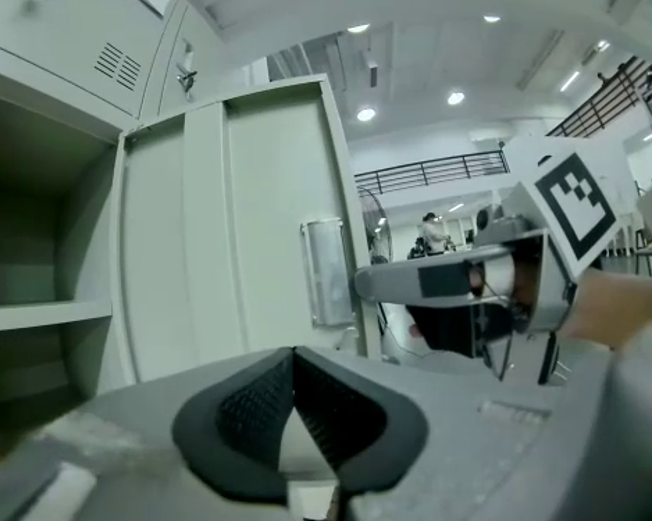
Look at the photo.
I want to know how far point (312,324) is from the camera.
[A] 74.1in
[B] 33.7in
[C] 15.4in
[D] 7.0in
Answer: D
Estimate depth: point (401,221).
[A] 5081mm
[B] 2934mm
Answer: A
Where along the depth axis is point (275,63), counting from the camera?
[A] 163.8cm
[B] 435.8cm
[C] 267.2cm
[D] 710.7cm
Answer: C
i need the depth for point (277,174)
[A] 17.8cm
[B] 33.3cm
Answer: A
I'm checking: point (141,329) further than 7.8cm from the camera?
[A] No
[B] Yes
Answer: B
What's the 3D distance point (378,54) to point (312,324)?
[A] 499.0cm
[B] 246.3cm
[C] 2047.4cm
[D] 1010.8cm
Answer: A
